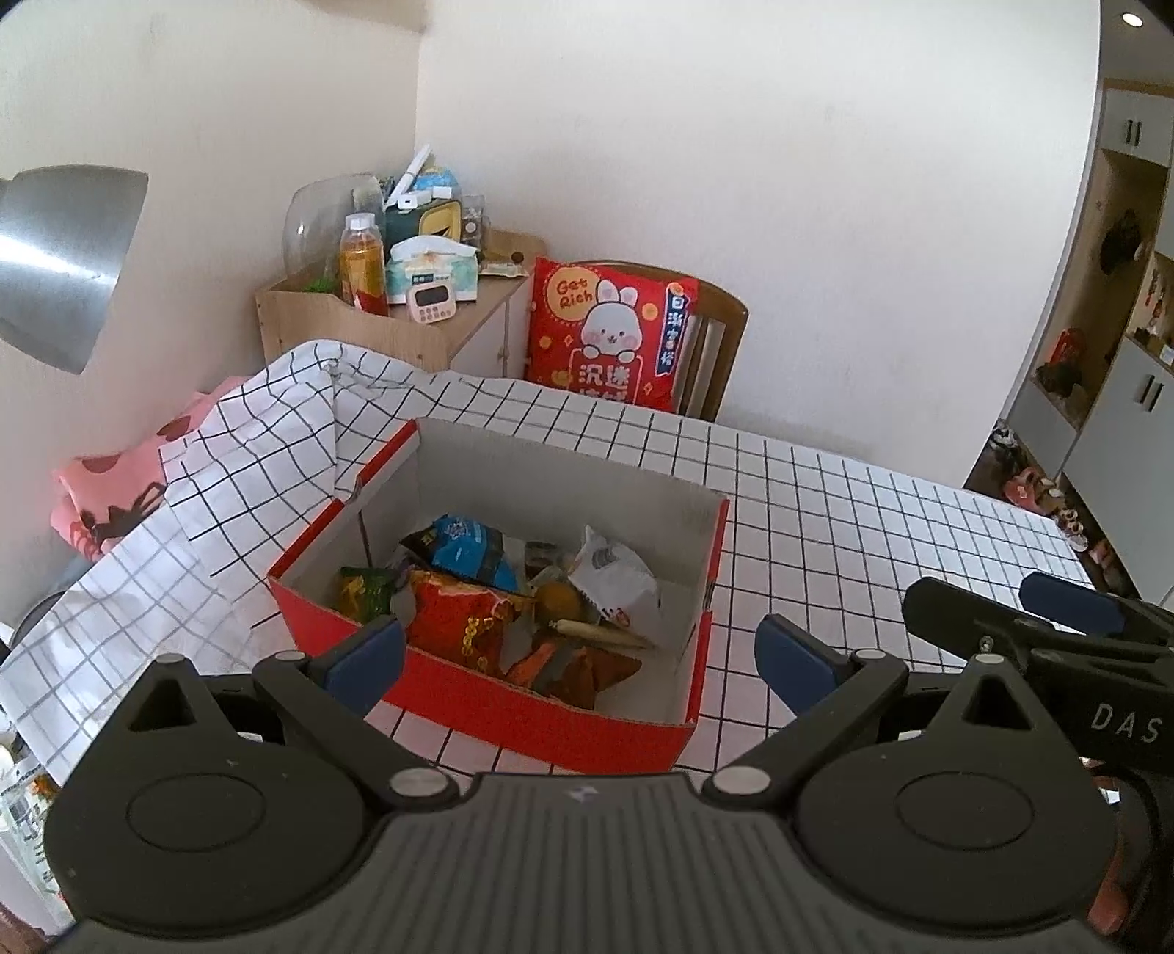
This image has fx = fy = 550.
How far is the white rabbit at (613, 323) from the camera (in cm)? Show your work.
Physical size: about 11.6 cm
Edge pixels: (587, 316), (641, 332)
Apparent size = sqrt((641 - 587)^2 + (332 - 316)^2) = 56 px
Distance from the camera = focal length * physical size / apparent size = 550 * 11.6 / 56 = 113.9 cm
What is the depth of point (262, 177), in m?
0.624
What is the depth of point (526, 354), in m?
1.166
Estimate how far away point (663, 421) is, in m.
0.690
